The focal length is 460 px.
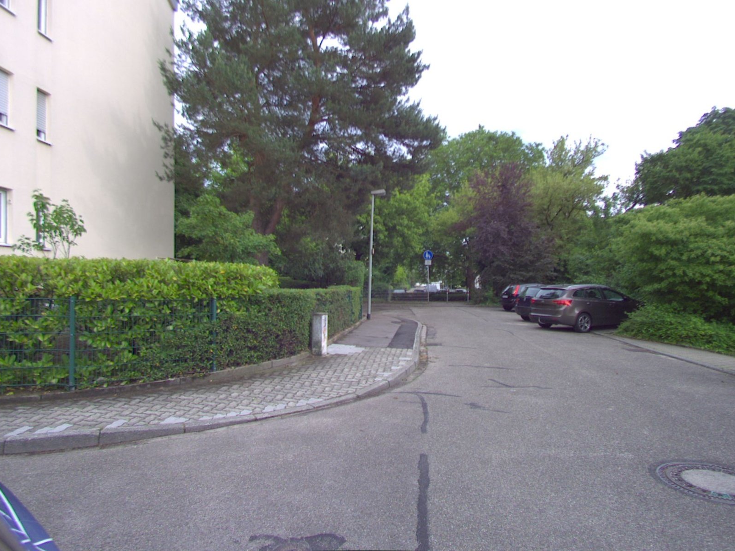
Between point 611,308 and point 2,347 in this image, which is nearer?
point 2,347

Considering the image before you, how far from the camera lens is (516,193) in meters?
28.7

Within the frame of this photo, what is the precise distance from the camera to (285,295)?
7388 millimetres

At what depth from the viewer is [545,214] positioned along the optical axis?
3076cm

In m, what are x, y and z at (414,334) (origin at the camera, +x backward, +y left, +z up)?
(-13.10, -1.35, -1.65)

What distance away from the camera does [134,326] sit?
6592mm

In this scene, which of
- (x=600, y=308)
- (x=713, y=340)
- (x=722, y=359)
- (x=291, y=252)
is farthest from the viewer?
(x=291, y=252)

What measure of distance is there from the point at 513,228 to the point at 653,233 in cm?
1526

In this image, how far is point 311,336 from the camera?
880 centimetres

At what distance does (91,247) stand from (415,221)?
17653mm

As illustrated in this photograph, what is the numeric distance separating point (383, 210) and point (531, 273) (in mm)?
9613

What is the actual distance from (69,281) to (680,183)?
107 ft

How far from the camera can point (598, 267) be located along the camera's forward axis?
71.2 feet

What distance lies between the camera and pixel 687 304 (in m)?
13.2

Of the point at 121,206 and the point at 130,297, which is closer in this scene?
the point at 130,297

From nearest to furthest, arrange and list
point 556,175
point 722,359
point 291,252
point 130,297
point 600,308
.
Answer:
point 130,297 → point 722,359 → point 600,308 → point 291,252 → point 556,175

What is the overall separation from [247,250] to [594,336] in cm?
1029

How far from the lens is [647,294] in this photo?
1544 centimetres

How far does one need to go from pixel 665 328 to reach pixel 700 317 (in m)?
1.10

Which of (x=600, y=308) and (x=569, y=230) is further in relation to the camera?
(x=569, y=230)

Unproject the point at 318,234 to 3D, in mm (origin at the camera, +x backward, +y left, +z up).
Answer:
(-16552, 1784, 1448)

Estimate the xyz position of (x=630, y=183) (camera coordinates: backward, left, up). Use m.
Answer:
(-32.01, -18.43, 6.27)

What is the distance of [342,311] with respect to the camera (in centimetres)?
1145
